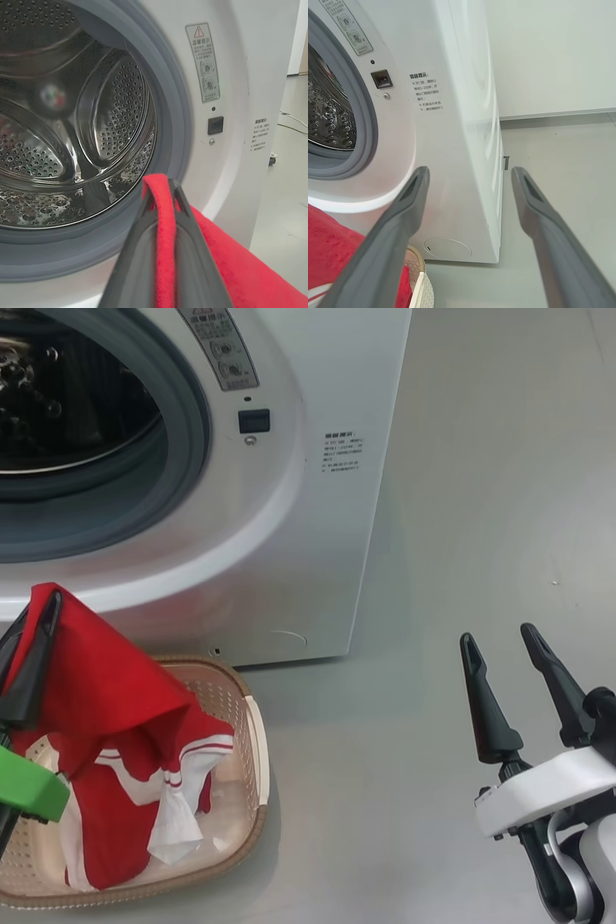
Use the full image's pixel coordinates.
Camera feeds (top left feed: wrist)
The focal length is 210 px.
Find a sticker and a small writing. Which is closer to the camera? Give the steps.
Sticker: at (205, 62), depth ≈ 20.0 cm
Small writing: at (260, 135), depth ≈ 26.5 cm
Compare the depths: 20.0 < 26.5
Closer: sticker
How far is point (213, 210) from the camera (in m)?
0.29
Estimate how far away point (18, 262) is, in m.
0.23
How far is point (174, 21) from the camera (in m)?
0.17
